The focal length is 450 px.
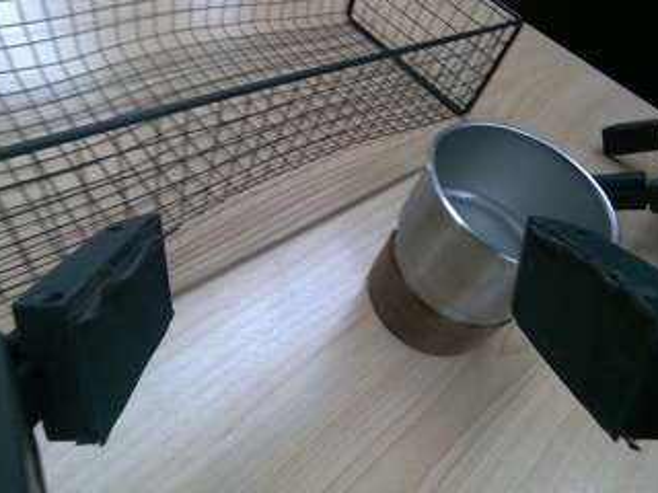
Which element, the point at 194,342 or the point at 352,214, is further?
the point at 352,214

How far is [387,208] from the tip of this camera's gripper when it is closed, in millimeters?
168

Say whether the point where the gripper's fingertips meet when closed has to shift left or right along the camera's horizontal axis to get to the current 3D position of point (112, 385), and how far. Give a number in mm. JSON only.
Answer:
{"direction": "left", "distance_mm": 39}

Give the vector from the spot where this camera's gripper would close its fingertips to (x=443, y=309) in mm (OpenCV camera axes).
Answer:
(46, 31, 80)

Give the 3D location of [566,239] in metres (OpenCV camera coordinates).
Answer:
(0.047, -0.001, 0.090)

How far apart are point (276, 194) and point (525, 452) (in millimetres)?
179

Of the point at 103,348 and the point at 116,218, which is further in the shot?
the point at 116,218

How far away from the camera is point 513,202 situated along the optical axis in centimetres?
21.9

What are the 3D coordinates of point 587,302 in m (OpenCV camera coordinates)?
(0.047, 0.010, 0.082)

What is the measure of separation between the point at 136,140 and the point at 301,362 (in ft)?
0.52

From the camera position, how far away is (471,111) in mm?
357

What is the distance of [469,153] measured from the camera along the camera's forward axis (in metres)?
0.21

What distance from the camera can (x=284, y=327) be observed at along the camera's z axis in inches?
8.23

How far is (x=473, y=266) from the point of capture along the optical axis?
16.0cm

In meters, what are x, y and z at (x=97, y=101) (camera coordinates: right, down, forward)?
(-0.139, -0.087, 0.262)

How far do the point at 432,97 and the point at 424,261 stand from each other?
0.22 meters

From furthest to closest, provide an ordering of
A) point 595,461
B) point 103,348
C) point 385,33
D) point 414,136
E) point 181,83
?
1. point 385,33
2. point 414,136
3. point 181,83
4. point 595,461
5. point 103,348

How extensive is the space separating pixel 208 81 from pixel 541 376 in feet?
0.88

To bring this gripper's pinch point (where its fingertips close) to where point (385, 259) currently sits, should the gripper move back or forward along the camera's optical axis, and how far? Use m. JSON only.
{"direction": "forward", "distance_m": 0.103}

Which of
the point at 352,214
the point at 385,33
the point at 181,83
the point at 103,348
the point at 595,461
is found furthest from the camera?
the point at 385,33

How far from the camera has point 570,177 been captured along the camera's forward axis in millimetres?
197

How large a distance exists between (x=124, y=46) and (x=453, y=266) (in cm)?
26.7

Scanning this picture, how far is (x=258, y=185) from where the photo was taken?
0.26m

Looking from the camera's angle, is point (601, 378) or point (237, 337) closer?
point (601, 378)

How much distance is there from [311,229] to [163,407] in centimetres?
11.7

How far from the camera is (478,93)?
33.2 cm

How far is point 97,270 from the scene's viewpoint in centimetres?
7.4
